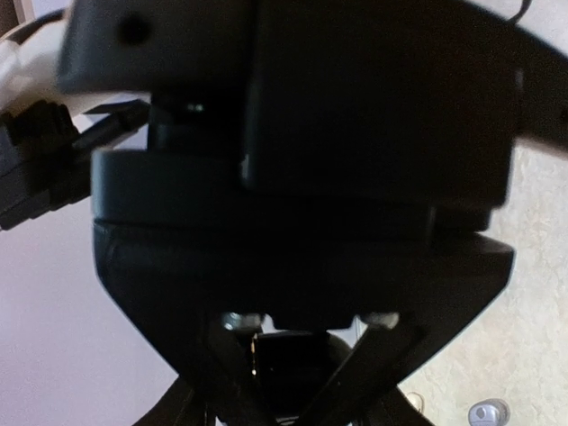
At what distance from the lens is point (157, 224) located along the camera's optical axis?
0.038 meters

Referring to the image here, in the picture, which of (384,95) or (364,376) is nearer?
(384,95)

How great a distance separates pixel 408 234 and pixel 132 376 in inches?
27.14

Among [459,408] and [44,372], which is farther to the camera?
[44,372]

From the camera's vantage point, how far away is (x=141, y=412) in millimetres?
508

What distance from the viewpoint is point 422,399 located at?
18.02 inches

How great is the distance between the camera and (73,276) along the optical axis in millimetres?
567

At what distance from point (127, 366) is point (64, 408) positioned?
18.8 cm

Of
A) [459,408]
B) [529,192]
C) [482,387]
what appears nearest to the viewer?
[529,192]

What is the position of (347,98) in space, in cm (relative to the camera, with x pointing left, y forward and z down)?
(-0.7, 3.2, -1.2)

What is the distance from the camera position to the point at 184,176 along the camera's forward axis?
3.6cm

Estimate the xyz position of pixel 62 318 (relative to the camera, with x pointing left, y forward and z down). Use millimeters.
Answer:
(483, 523, 233)

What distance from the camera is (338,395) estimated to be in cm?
6.1

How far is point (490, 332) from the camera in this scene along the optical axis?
14.14 inches

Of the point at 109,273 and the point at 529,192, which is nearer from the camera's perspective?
the point at 109,273

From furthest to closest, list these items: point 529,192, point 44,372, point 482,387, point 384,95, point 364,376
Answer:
point 44,372 → point 482,387 → point 529,192 → point 364,376 → point 384,95

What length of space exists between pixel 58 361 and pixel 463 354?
78.0 centimetres

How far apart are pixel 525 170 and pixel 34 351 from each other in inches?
37.58

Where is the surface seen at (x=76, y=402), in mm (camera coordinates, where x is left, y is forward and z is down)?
(438, 463, 404)

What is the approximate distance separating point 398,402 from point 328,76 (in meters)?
0.072

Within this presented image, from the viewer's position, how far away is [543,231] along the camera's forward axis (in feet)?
0.986

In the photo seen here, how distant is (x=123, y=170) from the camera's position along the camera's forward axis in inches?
1.39

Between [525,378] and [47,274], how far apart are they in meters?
0.903
